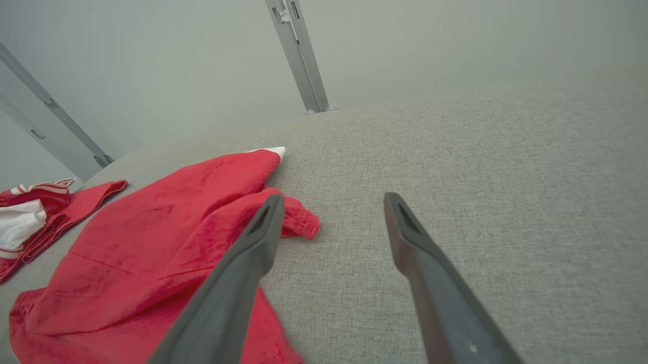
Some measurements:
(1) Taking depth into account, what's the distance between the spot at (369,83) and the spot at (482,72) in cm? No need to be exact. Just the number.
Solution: 26
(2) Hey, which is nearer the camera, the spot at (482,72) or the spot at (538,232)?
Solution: spot at (538,232)
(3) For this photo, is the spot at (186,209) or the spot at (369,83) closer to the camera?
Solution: spot at (186,209)
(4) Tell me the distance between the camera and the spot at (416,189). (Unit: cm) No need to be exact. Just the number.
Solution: 22
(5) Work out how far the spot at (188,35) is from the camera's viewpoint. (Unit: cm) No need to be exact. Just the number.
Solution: 66
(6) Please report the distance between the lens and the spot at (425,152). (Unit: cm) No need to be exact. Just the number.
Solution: 25
